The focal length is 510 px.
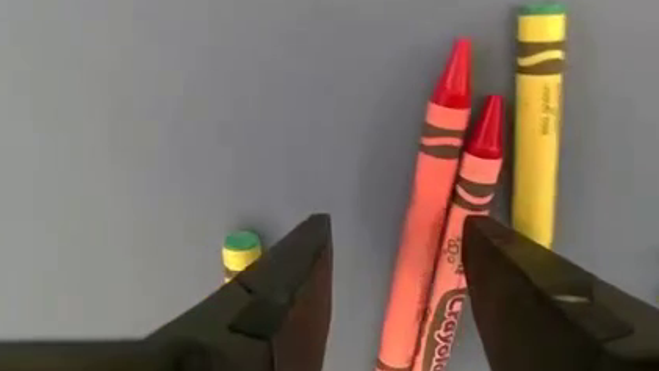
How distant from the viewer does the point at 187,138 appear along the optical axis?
11.9cm

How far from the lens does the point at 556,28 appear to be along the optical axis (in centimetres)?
9.6

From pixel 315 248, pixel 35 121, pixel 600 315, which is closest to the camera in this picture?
pixel 600 315

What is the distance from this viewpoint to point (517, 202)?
0.359 ft

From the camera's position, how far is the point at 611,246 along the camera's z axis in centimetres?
11.8

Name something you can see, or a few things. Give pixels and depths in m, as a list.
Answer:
- yellow-green crayon [539,119]: 0.101 m

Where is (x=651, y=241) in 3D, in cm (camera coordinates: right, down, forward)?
(7.7, 1.3, 11.7)

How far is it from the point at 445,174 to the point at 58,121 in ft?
0.296

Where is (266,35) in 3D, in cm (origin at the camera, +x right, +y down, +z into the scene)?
(-1.3, -3.2, 10.8)

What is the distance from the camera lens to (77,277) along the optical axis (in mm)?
138

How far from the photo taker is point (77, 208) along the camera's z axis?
13.0 cm

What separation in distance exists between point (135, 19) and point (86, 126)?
29 millimetres

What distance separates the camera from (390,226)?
12.2cm

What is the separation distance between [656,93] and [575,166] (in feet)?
0.075

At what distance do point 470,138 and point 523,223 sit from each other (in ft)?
0.071

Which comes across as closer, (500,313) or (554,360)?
(554,360)

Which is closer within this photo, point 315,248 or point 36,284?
point 315,248

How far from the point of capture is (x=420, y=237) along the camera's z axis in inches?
4.40
